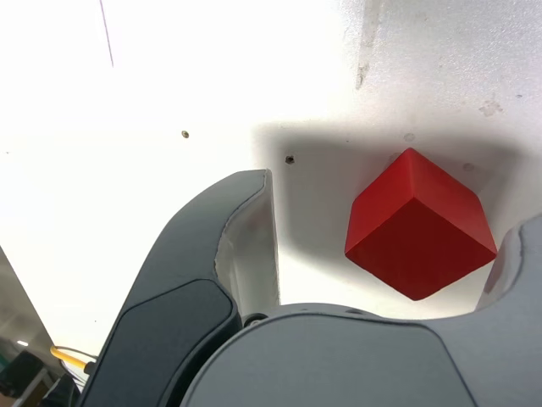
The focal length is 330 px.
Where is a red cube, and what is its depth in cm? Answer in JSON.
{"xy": [419, 224], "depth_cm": 11.8}
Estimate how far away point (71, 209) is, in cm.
24.6
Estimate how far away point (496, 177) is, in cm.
14.2
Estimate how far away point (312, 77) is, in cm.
14.1
